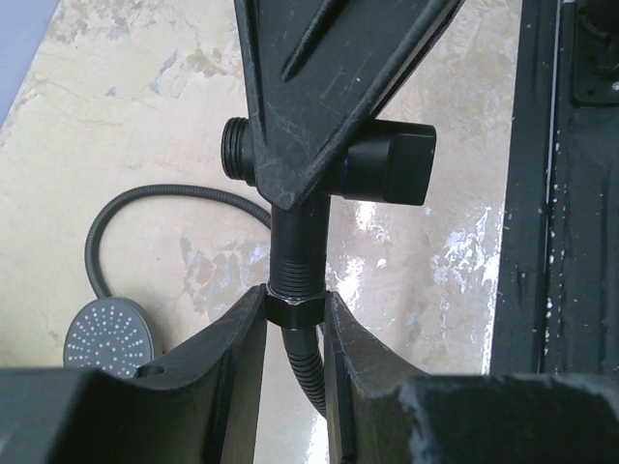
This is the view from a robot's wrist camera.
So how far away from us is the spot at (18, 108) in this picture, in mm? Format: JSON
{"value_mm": 571}
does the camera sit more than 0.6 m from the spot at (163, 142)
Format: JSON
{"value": false}
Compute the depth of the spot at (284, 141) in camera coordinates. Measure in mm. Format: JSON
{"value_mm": 104}
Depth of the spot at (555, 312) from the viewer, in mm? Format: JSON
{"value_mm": 324}
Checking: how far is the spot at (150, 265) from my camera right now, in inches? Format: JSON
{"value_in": 17}
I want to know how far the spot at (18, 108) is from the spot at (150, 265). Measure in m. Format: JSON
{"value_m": 0.37}
